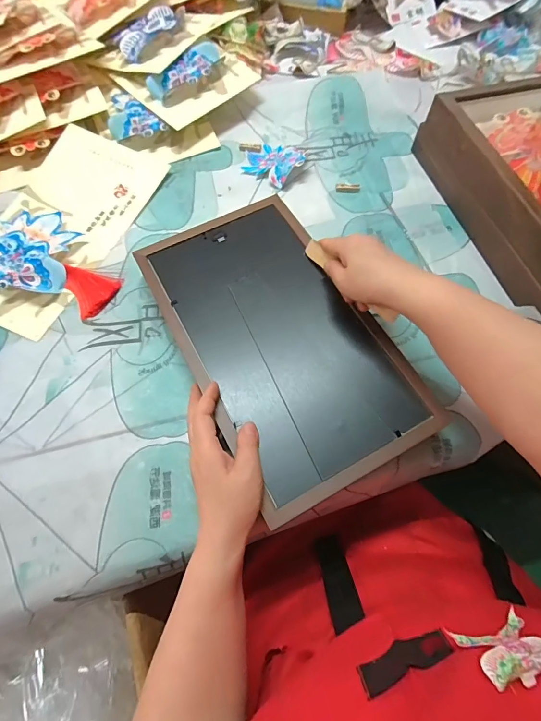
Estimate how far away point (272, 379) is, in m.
0.39
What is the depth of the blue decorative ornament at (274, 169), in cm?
55.9
